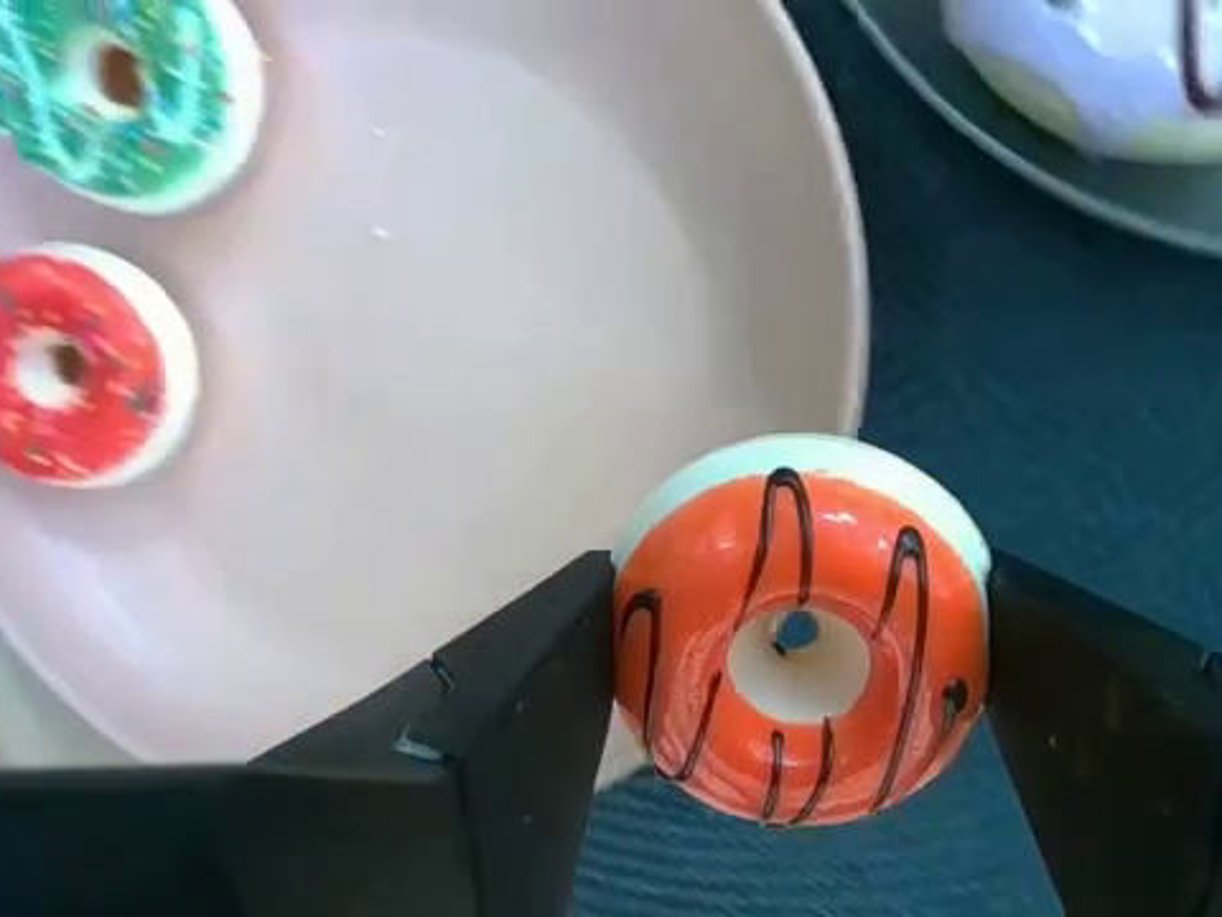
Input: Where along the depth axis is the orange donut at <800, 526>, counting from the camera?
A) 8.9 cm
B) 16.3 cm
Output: A) 8.9 cm
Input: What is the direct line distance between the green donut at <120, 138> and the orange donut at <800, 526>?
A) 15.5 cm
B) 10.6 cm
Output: A) 15.5 cm
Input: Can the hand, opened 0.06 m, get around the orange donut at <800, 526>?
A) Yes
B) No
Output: A) Yes
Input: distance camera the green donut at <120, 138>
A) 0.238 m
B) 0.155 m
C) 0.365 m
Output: B) 0.155 m
